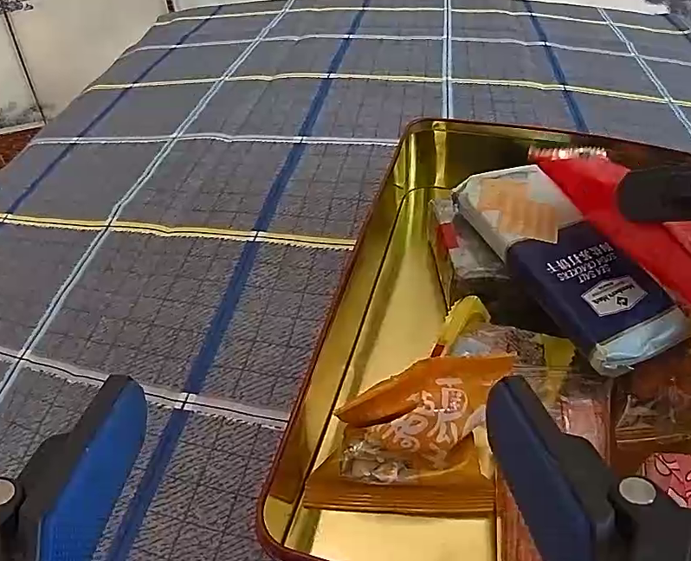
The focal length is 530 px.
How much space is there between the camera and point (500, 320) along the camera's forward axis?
226 millimetres

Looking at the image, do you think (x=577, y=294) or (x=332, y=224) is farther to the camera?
(x=332, y=224)

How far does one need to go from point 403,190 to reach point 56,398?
214 millimetres

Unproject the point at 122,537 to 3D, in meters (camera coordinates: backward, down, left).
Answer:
(-0.178, 0.102, 0.085)

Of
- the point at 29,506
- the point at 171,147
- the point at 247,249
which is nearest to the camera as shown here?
the point at 29,506

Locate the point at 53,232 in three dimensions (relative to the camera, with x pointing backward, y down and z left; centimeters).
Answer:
(-31.9, -3.0, 19.6)

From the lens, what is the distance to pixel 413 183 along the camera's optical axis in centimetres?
30.3

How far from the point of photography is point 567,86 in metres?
0.412

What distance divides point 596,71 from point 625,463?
15.50 inches

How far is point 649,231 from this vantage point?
0.174 m

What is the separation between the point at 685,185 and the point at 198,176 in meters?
0.296

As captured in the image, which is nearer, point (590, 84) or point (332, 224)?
point (332, 224)

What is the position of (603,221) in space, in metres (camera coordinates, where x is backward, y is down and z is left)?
(-0.189, -0.021, -0.101)

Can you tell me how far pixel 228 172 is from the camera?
34.9 cm

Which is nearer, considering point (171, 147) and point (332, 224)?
point (332, 224)

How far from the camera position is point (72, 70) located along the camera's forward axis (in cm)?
100.4

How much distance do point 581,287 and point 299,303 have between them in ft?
0.436

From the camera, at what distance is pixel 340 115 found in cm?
39.4

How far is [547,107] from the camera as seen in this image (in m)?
0.386

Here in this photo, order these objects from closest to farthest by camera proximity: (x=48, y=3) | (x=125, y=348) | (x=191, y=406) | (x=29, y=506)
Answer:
(x=29, y=506) < (x=191, y=406) < (x=125, y=348) < (x=48, y=3)

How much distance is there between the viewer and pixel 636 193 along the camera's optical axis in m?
0.170

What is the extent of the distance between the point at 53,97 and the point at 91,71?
176mm

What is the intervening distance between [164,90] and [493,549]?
0.464m
